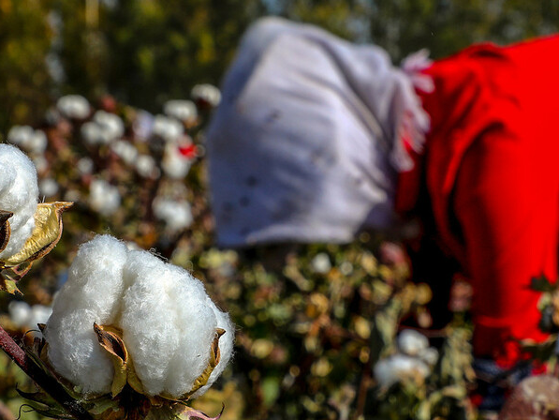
Do you know how wide the white cloth head wrap is?
It measures about 0.9 ft.

Q: distance between the red jacket at pixel (x=496, y=182) and the white cloth head wrap at pixel (x=309, y=138)?
That's roughly 0.8 ft.

